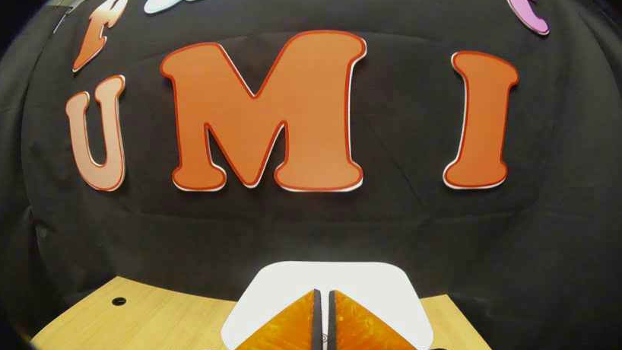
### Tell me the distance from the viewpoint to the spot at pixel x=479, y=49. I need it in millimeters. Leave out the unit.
312

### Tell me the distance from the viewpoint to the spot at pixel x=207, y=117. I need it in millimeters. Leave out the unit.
346

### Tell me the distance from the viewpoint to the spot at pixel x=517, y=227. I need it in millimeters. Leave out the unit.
398

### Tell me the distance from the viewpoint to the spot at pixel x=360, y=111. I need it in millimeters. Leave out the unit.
341

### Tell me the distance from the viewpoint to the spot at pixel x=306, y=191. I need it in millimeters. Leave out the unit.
380

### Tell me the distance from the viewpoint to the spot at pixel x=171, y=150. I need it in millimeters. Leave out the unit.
371

